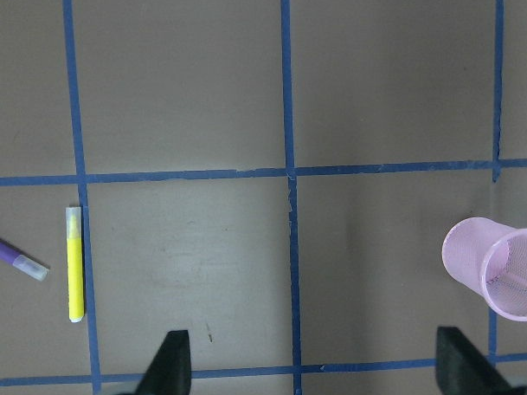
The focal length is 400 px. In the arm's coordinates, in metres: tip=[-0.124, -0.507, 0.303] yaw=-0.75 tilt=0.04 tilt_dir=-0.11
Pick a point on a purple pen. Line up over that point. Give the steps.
Purple pen: at (10, 255)
Spot straight below the gripper: (282, 220)
Gap right in the picture ≈ -0.311 m
Gap up in the picture ≈ -0.037 m
Picture right, in the arm's axes = (cos(yaw), sin(yaw)) = (cos(-0.75), sin(-0.75)) = (0.732, -0.682)
Picture up, in the arm's axes = (-sin(yaw), cos(yaw)) = (0.682, 0.732)
Move = gap right * picture right + gap up * picture up = -0.311 * (0.732, -0.682) + (-0.037) * (0.682, 0.732) = (-0.253, 0.185) m
Goal = tip + move = (-0.124, -0.507) + (-0.253, 0.185) = (-0.377, -0.322) m
Distance to move = sqrt((-0.253)^2 + 0.185^2) = 0.313 m
Lined up before the move (within 0.02 m)? 0.313 >= 0.02, so no
